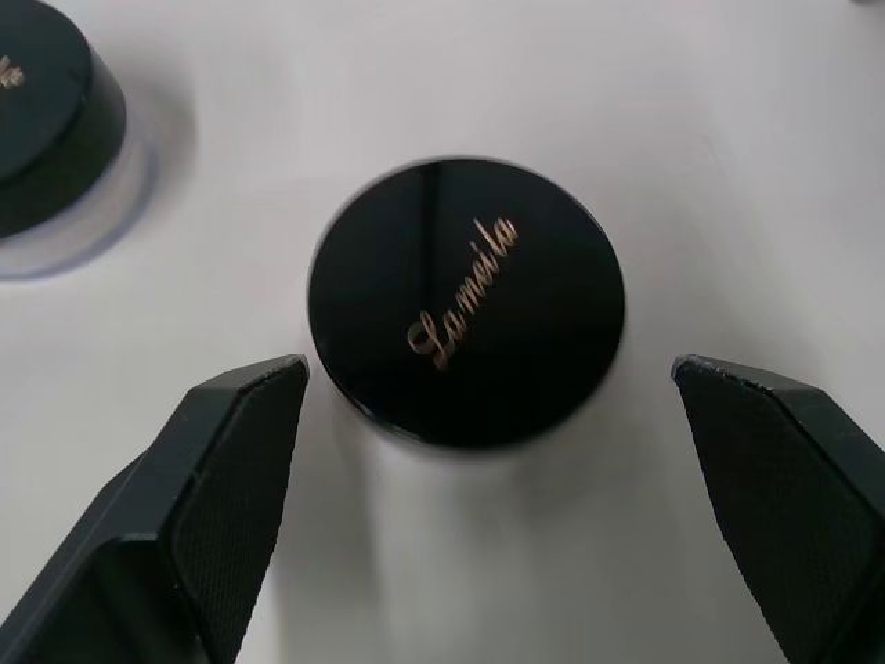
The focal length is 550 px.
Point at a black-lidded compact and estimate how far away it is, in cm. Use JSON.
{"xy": [465, 298], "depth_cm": 9.3}
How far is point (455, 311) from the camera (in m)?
0.092
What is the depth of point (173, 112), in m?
0.137
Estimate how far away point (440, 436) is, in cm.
8.7
